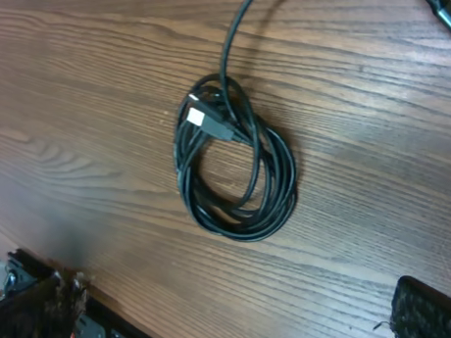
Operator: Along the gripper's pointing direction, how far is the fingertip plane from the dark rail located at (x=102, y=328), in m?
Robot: 0.216
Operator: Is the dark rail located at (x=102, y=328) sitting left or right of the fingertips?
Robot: left
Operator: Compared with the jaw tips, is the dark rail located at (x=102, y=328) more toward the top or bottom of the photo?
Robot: bottom
